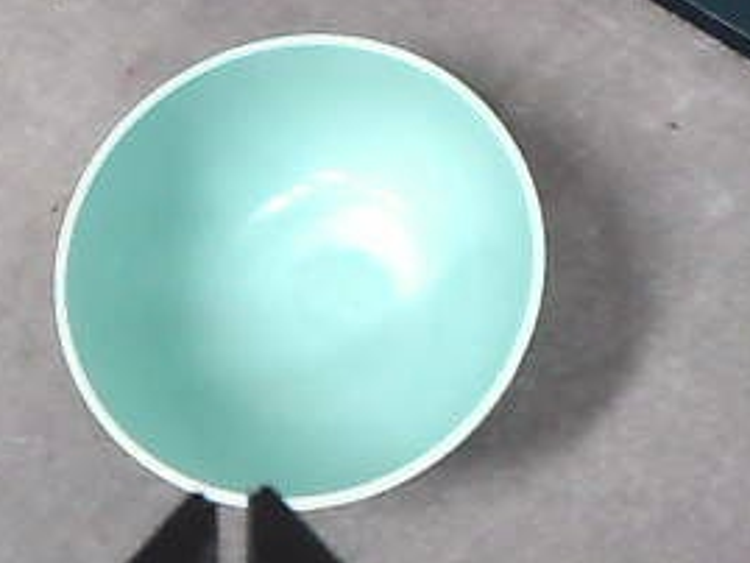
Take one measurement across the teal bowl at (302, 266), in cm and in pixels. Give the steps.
True size ~ 12.3 cm
Opposite edges: (57, 271), (545, 271)
Size in pixels = 545 - 57 = 488 px
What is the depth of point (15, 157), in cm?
39.9
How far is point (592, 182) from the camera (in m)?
0.347
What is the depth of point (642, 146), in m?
0.347
